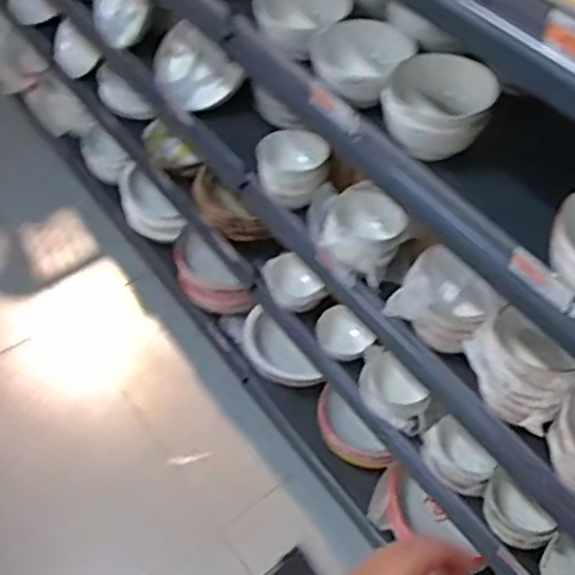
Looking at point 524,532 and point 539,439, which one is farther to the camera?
point 524,532

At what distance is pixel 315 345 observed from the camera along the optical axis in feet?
4.432

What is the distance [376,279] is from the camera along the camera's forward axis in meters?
1.048

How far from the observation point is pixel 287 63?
3.063 ft

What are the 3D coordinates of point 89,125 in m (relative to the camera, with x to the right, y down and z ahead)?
(-0.606, -0.498, 2.132)

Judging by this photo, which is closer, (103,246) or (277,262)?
(277,262)

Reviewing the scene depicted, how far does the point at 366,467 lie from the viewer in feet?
5.199

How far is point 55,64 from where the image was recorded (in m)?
2.083

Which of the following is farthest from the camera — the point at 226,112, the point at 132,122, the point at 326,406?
the point at 132,122

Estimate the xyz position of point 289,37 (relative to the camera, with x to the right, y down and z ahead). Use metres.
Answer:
(0.004, -0.337, 0.917)

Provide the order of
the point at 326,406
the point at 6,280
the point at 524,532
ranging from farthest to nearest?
the point at 6,280 → the point at 326,406 → the point at 524,532

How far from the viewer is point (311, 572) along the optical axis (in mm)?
539

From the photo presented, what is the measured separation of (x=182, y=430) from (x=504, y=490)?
989mm

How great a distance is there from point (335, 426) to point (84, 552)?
0.683 meters

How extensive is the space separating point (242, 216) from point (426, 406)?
549 millimetres

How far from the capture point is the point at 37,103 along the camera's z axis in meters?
2.377

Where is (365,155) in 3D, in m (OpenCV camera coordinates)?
(0.099, -0.169, 0.867)

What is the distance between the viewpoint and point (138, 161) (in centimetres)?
200.6

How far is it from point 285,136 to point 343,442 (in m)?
0.761

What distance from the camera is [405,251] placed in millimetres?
1072

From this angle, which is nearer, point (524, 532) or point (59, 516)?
point (524, 532)

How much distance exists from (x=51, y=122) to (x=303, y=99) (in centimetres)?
158.8

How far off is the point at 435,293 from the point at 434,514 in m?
0.724
